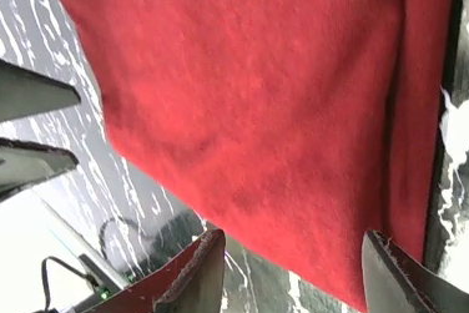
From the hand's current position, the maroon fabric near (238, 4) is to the left.
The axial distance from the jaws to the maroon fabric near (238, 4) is 0.065 m.
